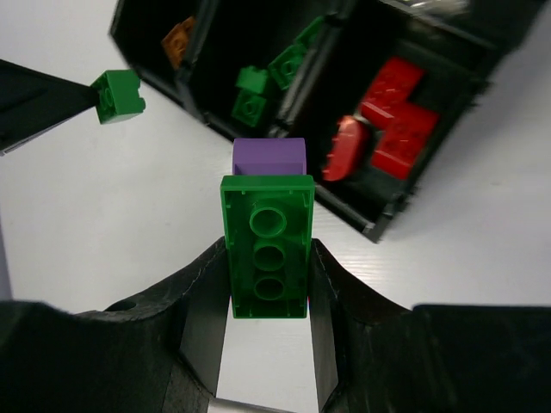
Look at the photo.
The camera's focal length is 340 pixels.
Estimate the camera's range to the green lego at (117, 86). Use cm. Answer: 23.8 centimeters
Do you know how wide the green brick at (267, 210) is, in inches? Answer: 1.2 inches
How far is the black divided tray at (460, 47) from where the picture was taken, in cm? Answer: 24.6 centimeters
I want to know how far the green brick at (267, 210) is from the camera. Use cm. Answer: 12.8 centimeters
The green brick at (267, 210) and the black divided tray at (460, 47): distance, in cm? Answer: 21.6 centimeters
